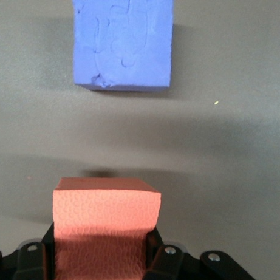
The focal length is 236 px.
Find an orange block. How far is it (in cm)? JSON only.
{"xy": [105, 209], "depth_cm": 12.8}
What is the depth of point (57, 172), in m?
0.218
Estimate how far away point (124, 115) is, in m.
0.206
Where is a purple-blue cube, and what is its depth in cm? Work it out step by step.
Pixel: (124, 42)
Edges: (73, 45), (171, 45)
Size in the image = 171 - 73 = 98 px
True size ~ 6.0 cm
Distance from the camera = focal length * true size / size in the image = 236 * 6.0 / 98 = 14.4 cm
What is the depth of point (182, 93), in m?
0.202
